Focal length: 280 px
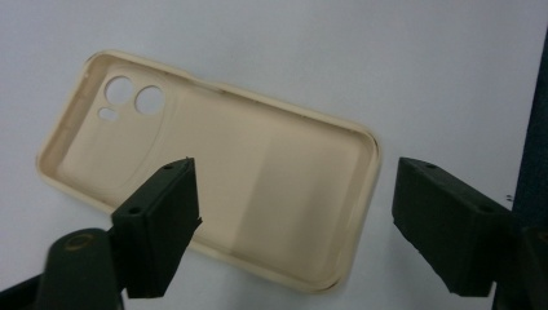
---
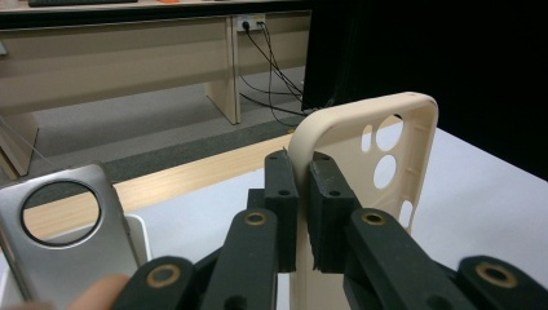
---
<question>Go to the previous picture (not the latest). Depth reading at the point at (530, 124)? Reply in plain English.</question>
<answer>The camera sees the point at (530, 124) at a depth of 5 inches.</answer>
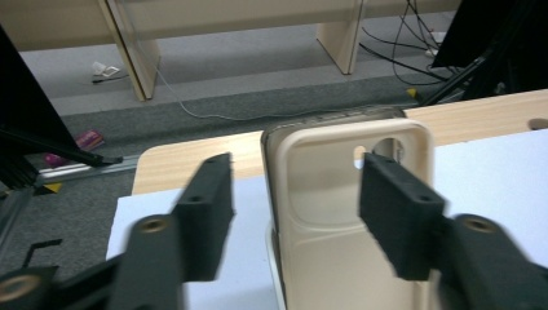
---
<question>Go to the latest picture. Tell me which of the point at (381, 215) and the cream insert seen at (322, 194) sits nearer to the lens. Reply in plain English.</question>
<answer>Measured from the camera, the closer of the point at (381, 215) and the cream insert seen at (322, 194) is the point at (381, 215).</answer>
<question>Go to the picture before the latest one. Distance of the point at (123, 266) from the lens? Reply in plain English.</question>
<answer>Seen from the camera, the point at (123, 266) lies at a depth of 9 inches.</answer>
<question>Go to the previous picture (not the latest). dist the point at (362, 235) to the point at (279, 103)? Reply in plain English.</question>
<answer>The segment joining the point at (362, 235) and the point at (279, 103) has a length of 84 inches.</answer>
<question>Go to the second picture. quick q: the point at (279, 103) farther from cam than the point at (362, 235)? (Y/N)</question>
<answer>Y.</answer>
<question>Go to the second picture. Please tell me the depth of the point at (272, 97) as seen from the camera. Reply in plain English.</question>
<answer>From the lens, the point at (272, 97) is about 89 inches away.</answer>
